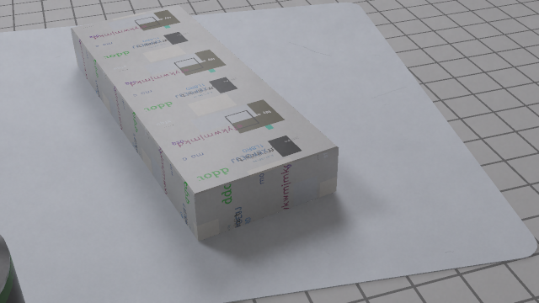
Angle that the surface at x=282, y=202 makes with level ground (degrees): 90
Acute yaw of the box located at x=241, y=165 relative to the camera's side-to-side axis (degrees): 61
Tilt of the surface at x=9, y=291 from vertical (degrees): 0
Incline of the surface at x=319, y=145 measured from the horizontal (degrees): 0
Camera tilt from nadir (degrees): 55
